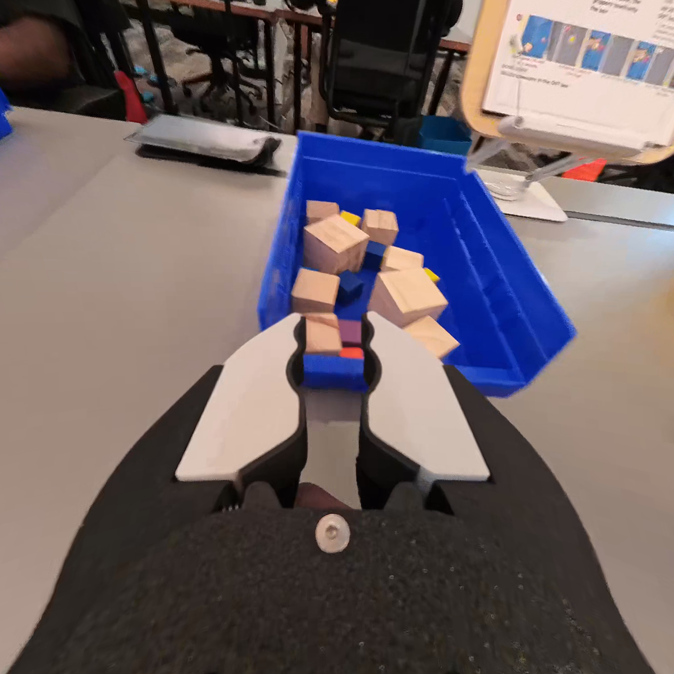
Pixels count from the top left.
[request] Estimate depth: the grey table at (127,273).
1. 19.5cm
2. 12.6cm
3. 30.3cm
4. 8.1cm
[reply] 3
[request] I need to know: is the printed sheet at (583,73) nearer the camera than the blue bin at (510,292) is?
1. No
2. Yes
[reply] 1
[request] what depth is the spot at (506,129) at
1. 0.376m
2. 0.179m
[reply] 1
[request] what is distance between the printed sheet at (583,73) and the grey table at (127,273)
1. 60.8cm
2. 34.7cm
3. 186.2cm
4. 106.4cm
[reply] 1
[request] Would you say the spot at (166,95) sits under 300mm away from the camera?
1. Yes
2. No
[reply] 2
